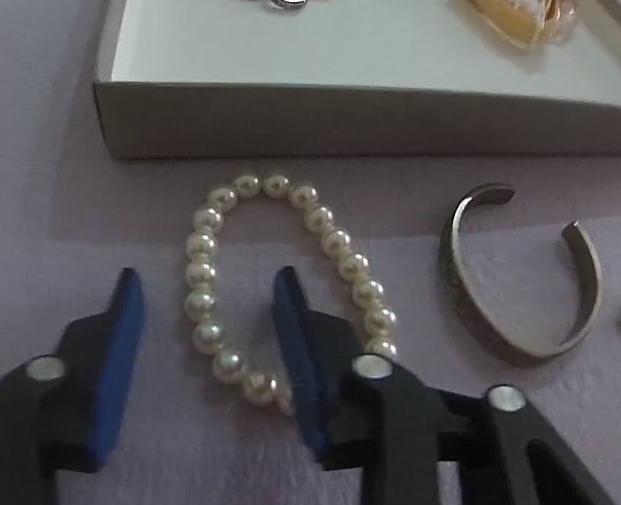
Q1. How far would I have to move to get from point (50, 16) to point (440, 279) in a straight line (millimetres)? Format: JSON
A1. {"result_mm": 214}

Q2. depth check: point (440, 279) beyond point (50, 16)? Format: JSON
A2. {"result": false}

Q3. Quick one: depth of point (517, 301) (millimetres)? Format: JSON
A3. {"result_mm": 147}

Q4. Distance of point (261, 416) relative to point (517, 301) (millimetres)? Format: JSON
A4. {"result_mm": 92}

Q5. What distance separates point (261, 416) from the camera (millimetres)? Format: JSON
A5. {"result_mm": 116}

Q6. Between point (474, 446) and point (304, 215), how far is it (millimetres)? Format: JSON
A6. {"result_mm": 92}

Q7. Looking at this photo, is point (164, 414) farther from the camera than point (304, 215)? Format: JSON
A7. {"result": false}

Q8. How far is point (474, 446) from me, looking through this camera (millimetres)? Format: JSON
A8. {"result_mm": 77}

